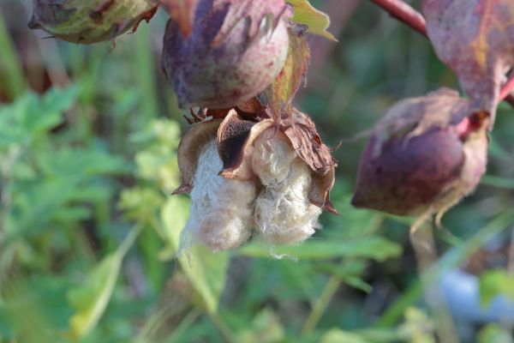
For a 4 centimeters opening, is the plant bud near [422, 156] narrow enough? yes
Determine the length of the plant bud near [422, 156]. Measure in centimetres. I'd put the plant bud near [422, 156] at 3.9 centimeters.
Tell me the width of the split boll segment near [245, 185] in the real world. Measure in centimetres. I'd put it at 4.2 centimeters.
